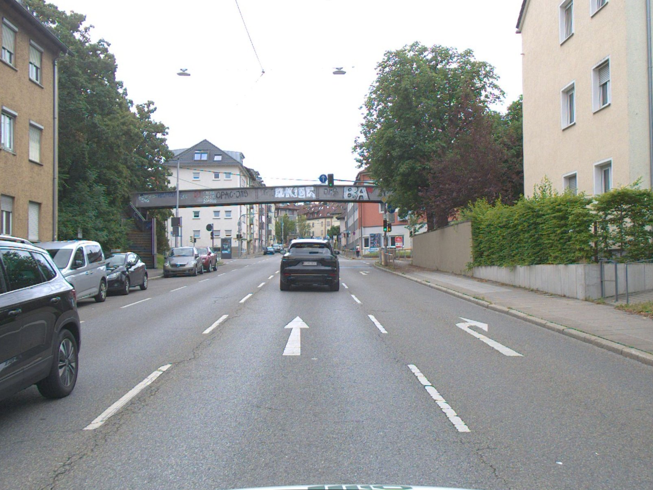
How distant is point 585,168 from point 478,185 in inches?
383

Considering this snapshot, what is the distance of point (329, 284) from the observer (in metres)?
21.2

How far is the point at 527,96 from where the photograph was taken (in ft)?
89.6

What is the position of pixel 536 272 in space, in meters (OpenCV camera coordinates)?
(6.24, 0.78, 19.55)

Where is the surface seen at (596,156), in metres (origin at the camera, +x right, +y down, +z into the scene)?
(8.46, -2.65, 20.59)

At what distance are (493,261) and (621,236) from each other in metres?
8.57

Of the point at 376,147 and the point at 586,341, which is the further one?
the point at 376,147

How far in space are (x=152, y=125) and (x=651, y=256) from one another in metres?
51.6

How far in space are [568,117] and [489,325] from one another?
13239 mm

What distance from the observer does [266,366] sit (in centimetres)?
841

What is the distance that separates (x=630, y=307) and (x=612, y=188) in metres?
7.09

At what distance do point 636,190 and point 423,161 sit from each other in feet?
51.6

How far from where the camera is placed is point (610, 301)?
49.8ft

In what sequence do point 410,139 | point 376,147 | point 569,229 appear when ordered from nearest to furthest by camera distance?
point 569,229 < point 410,139 < point 376,147

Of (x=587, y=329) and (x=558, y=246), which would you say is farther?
(x=558, y=246)

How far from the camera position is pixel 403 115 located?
117ft

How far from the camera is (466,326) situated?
41.0ft

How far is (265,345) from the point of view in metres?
10.1

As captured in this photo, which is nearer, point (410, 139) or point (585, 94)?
point (585, 94)

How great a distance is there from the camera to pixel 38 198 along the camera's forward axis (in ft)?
82.1

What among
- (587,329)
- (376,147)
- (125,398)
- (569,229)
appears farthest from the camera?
(376,147)

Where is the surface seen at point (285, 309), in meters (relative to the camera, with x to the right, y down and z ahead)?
(-0.96, 1.45, 15.50)

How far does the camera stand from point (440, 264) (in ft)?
111
